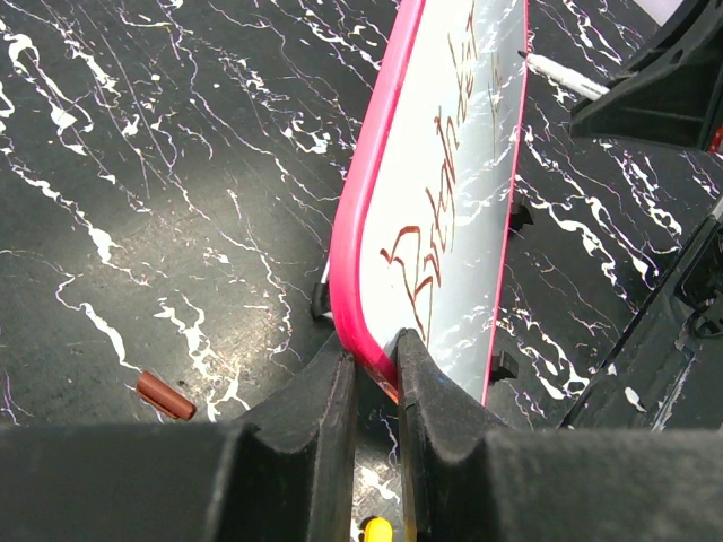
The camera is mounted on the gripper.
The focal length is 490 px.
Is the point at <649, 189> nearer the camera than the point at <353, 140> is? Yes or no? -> No.
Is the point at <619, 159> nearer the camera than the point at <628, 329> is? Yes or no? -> No.
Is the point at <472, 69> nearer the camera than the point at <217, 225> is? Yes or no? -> Yes.
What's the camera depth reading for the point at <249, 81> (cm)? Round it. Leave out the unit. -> 44
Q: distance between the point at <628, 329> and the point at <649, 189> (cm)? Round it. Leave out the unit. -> 18
